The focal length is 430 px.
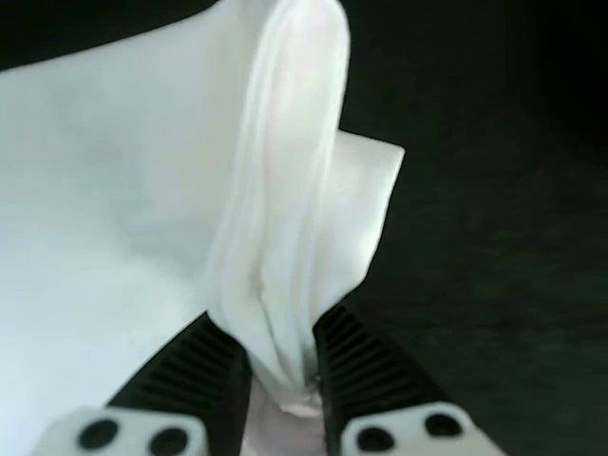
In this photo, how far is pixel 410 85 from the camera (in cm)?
12.1

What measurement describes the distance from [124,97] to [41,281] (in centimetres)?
6.0

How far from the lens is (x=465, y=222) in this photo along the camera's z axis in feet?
0.454

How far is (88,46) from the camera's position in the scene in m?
0.119

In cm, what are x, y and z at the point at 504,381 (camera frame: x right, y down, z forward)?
(7.3, 5.9, 16.6)

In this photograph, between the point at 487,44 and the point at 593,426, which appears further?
the point at 593,426

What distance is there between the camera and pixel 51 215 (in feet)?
0.415

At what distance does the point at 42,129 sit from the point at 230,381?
89 millimetres

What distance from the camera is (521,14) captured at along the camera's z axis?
0.111 m

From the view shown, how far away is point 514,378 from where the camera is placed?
0.540 feet

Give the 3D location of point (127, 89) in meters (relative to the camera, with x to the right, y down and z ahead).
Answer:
(-0.052, -0.039, 0.120)

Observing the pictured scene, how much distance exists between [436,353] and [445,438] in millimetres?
91

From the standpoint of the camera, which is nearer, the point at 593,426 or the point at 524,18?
the point at 524,18

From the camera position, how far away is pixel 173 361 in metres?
0.094

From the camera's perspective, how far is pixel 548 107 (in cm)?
12.1

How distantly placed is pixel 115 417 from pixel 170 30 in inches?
3.74

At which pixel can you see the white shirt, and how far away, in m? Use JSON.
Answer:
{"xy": [142, 190], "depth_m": 0.128}
